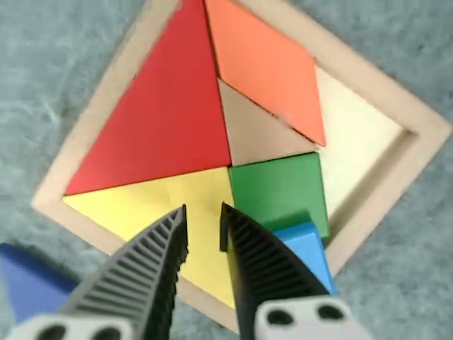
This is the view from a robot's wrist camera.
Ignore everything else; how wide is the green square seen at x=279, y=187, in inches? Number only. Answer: 1.4
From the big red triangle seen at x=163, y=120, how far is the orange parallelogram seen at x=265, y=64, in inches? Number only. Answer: 1.7
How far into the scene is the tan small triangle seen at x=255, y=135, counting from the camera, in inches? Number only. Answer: 4.8
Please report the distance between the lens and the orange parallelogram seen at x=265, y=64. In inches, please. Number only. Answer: 4.6
